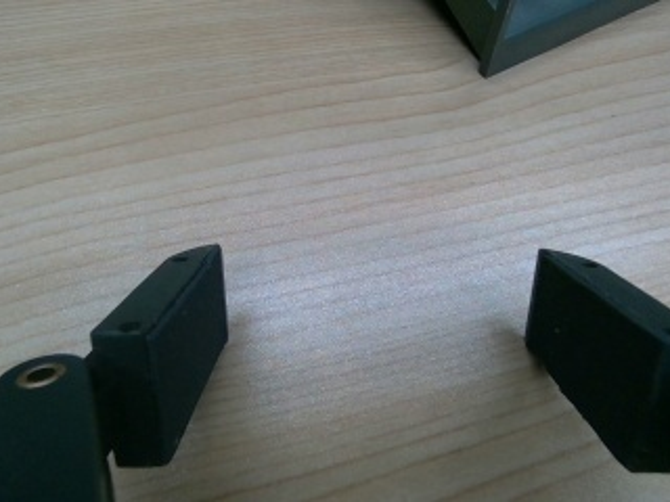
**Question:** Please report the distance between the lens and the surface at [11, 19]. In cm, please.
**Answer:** 16.4

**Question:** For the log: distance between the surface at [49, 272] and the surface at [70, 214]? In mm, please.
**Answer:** 18

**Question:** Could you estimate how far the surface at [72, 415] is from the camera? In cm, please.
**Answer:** 5.2

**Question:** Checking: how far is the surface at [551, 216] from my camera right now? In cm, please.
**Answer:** 12.6

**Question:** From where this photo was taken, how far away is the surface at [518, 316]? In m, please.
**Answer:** 0.112

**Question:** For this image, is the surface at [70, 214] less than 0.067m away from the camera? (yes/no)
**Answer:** No.

